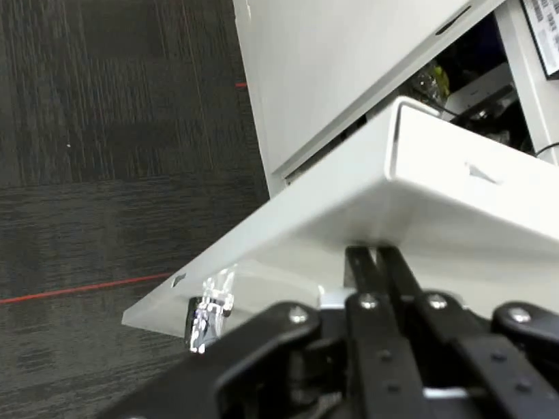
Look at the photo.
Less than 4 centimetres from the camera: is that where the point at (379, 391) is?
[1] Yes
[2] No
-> 2
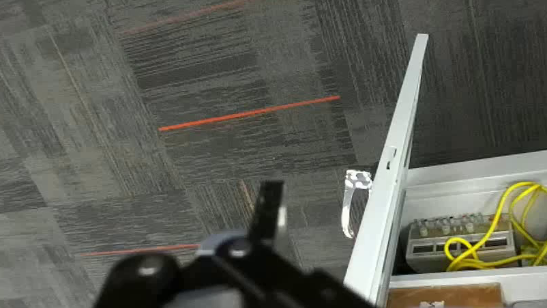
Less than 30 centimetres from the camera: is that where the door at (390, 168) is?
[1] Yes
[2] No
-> 2
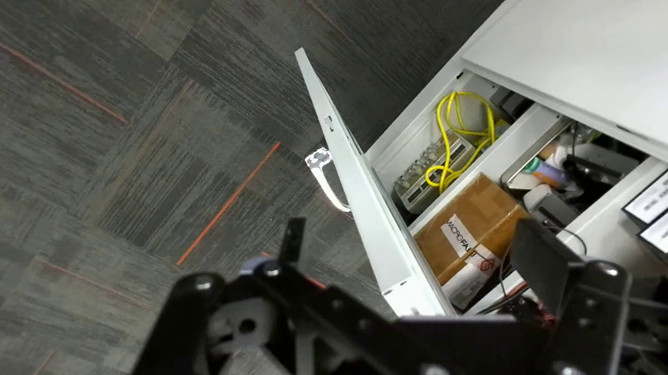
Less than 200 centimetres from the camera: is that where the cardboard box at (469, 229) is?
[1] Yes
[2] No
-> 1
